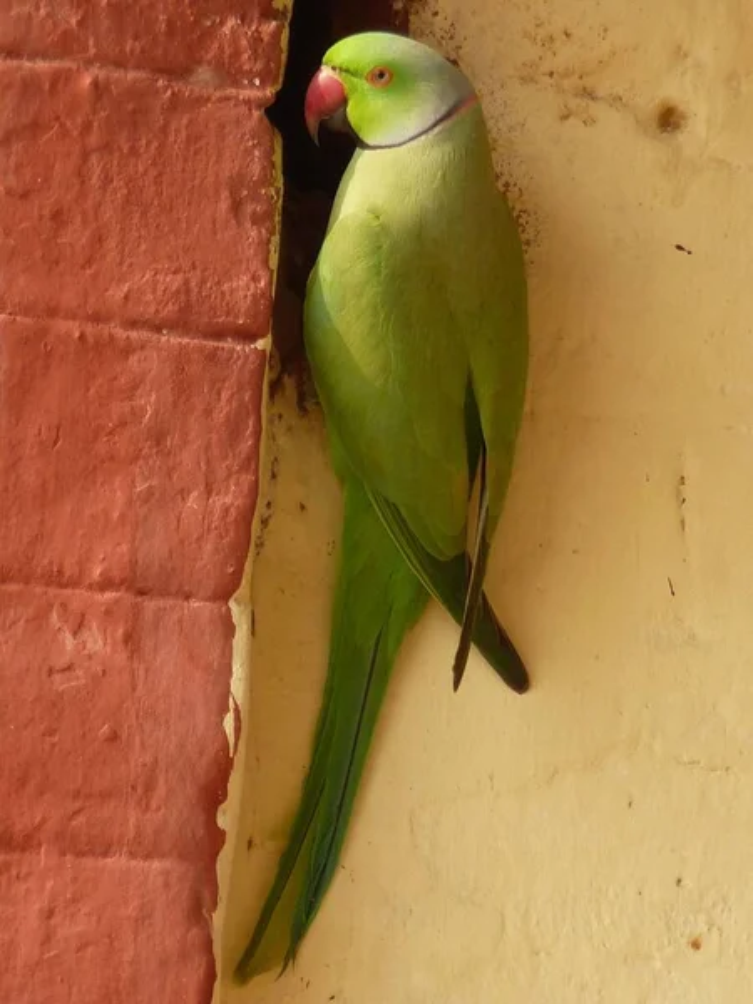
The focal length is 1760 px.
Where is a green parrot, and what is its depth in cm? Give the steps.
Position in the image: (404, 414)
Edge pixels: (283, 963), (437, 59)
Span in pixels = √((437 - 283)² + (963 - 59)²) = 917 px
Physical span ≈ 36.5 cm
Depth = focal length · physical span / span in pixels = 1760 · 36.5 / 917 = 70.1 cm
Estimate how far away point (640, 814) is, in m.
0.743
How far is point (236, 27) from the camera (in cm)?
67.2
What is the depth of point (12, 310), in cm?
65.5
